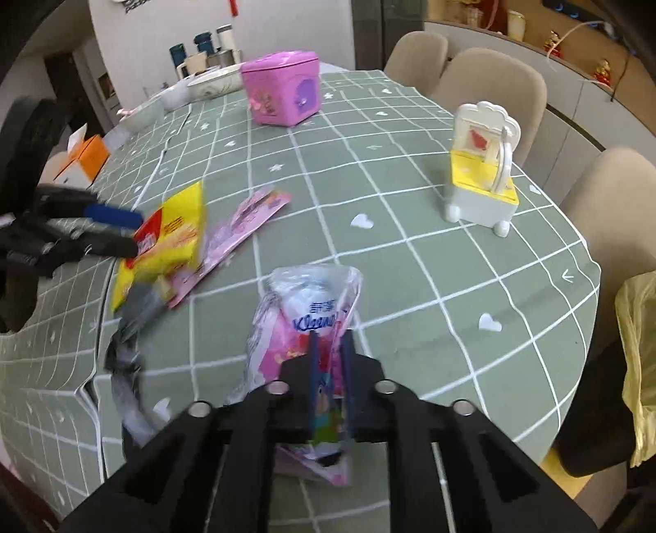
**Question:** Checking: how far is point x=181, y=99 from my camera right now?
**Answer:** Its depth is about 44.1 cm.

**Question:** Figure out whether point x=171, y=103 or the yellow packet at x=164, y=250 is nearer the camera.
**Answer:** The yellow packet at x=164, y=250 is closer to the camera.

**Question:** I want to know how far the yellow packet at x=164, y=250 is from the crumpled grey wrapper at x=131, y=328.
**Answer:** Roughly 6.2 cm.

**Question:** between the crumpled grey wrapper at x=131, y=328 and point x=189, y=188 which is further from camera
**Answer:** Point x=189, y=188 is more distant.

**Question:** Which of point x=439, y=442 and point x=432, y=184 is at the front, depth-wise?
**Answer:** point x=439, y=442

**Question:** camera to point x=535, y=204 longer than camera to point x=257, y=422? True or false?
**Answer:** true

